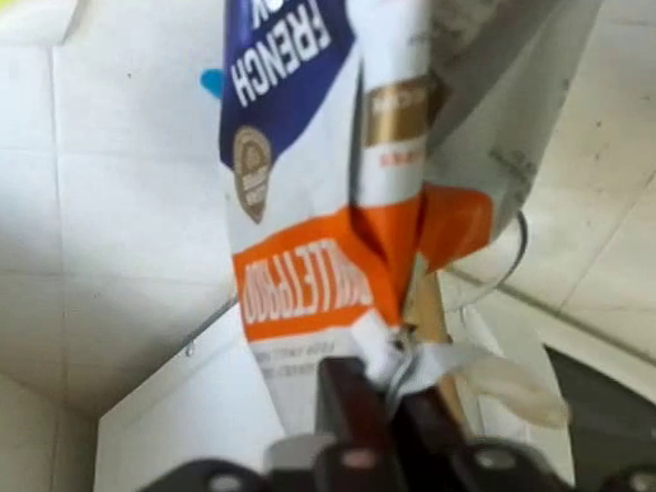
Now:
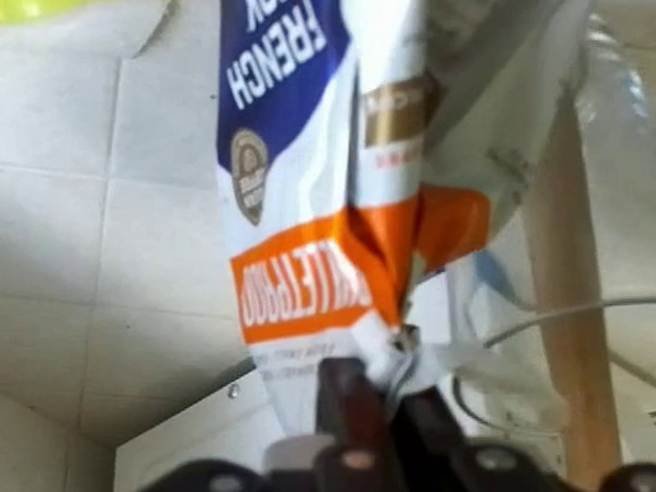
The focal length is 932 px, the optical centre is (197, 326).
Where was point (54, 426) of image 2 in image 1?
[42, 400]
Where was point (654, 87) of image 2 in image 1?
hidden
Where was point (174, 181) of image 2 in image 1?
[113, 153]
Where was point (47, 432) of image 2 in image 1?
[39, 406]
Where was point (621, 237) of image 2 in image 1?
hidden
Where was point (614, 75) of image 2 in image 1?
hidden
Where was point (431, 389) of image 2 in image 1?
on the gripper
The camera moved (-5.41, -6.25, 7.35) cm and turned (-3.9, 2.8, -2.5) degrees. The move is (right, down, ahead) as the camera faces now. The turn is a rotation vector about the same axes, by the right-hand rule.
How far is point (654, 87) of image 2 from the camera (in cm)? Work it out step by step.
In image 1: hidden, so can't triangulate
Estimated depth ≈ 35.3 cm
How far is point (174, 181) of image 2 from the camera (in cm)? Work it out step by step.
In image 1: (113, 153)
Lens distortion: small
Corrected for the turn = (113, 153) rotated by (3.9, -2.8, 2.5) degrees = (74, 81)
Shift in x = 74 − 174 = -100 px
Pixels from centre = 74 − 197 = -123 px
Depth = (focal length × move right − pixels from centre × move ahead) ÷ shift = (932 × (-5.41) − (-123) × 7.35) ÷ (-100) = (-5042.12 − (-904.05)) ÷ (-100) = -4138.07 ÷ (-100) = 41.4 cm
